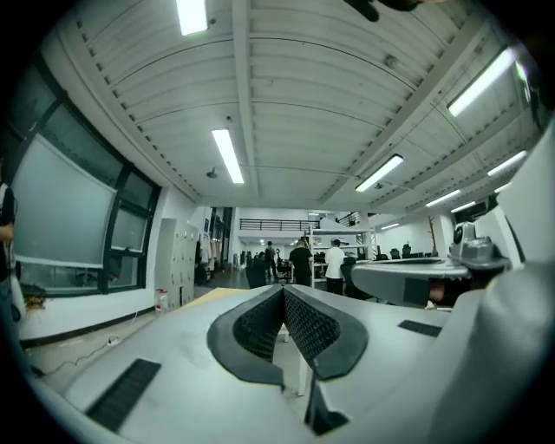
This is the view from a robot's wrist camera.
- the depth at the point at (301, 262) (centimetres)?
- ~277.4 centimetres
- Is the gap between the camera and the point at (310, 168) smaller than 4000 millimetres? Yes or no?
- Yes
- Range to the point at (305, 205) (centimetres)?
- ~374.7 centimetres
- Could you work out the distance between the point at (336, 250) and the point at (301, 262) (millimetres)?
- ~817 millimetres
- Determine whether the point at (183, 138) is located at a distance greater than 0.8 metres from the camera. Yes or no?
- Yes
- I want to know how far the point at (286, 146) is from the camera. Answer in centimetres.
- ~191.5 centimetres
